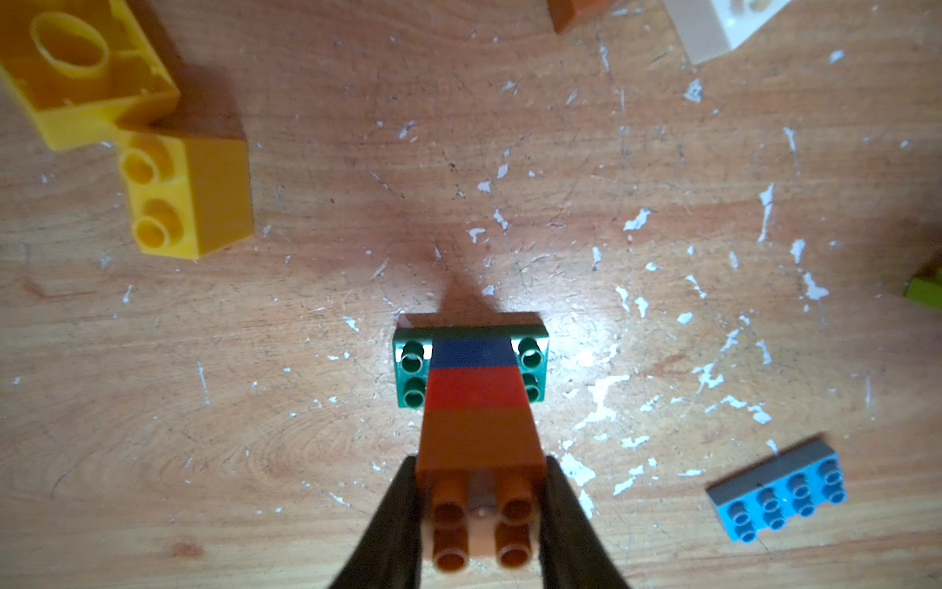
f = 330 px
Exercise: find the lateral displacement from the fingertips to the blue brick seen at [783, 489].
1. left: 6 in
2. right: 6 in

2

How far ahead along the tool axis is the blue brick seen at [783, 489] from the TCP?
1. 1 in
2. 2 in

2

